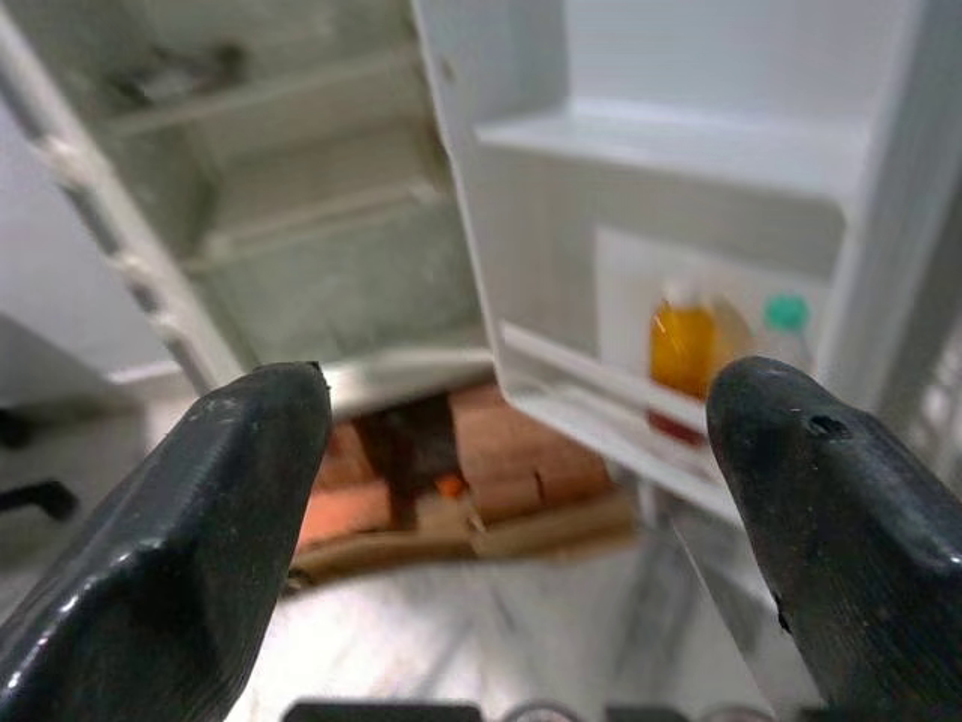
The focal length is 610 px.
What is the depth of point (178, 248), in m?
0.76
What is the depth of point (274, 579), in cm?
7.9
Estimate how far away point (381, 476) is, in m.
0.98
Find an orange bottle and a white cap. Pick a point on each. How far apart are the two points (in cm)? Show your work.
Orange bottle: pixel (683, 324), depth ≈ 54.7 cm
White cap: pixel (683, 292), depth ≈ 56.1 cm
Difference across the image ≈ 3.0 cm
Depth difference = 56.1 - 54.7 = 1.4 cm
Distance = sqrt(difference across the image^2 + depth difference^2) = sqrt(3.0^2 + 1.4^2) = 3.3 cm
